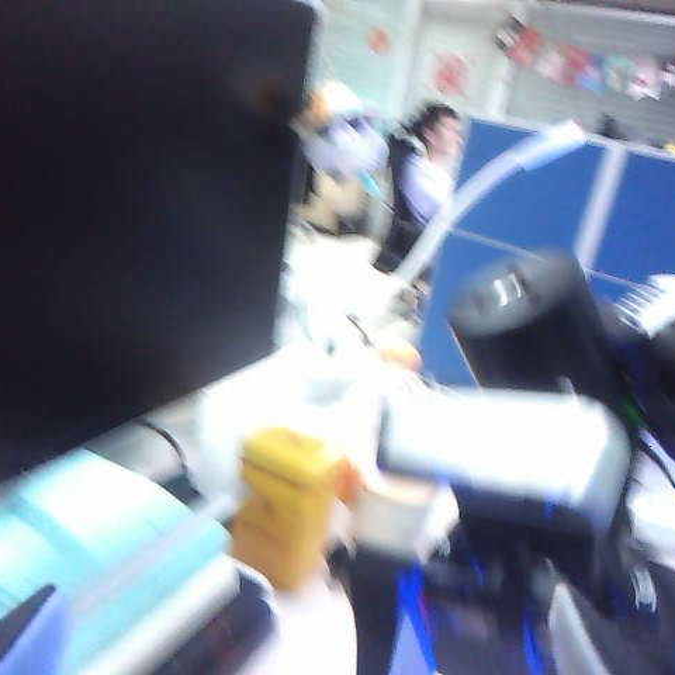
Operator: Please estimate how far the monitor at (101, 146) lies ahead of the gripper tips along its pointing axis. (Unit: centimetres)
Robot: 31.3 centimetres
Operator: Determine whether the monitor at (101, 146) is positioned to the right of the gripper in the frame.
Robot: no
